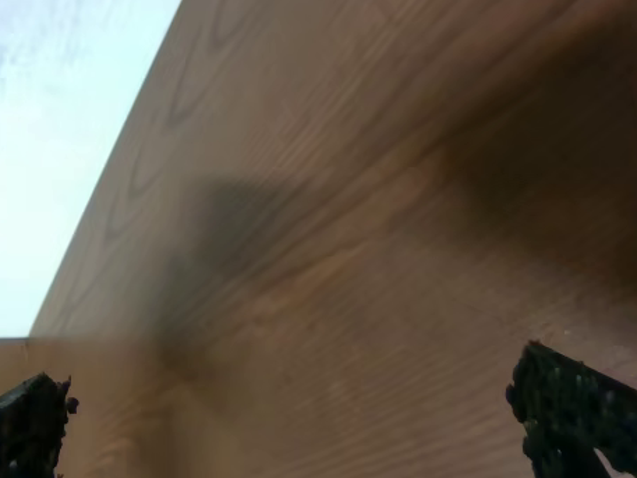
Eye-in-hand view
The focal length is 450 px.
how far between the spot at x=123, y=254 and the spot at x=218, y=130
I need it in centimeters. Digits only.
21.7
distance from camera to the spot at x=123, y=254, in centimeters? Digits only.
49.0
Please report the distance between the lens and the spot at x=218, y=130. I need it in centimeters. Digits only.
36.0
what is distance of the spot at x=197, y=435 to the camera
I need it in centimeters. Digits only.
34.0
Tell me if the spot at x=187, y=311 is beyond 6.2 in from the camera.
Yes.
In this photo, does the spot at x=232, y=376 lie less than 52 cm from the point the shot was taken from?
Yes.
